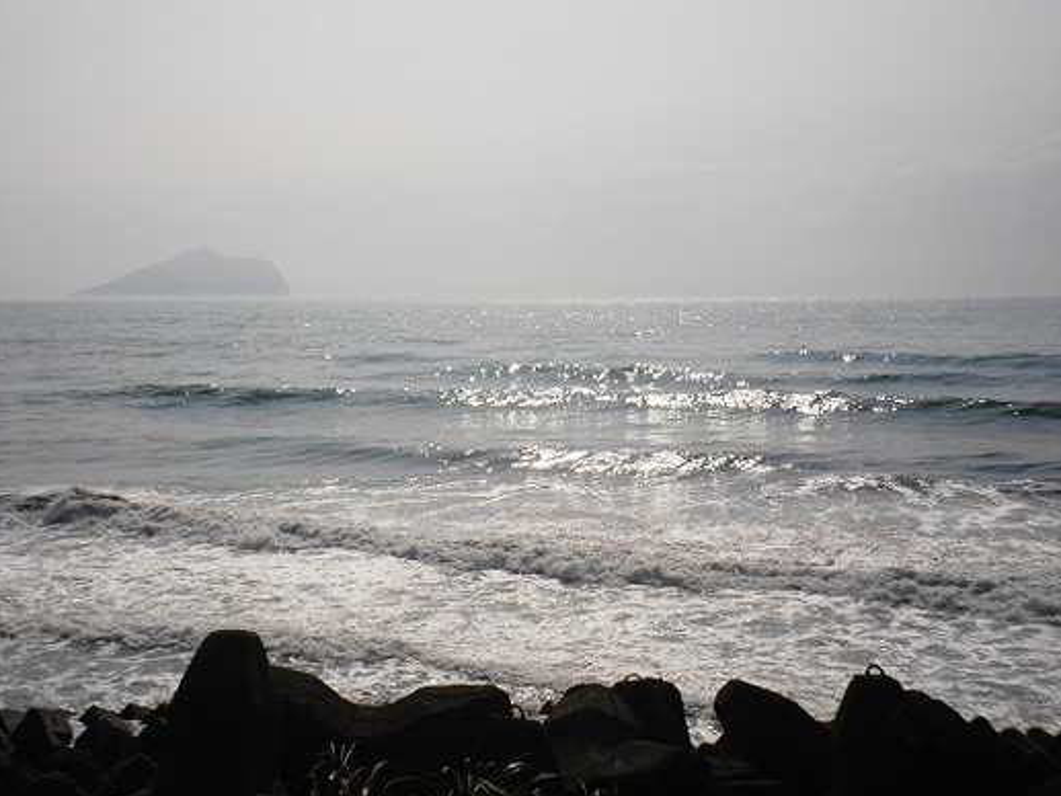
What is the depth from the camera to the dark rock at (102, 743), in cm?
558.2
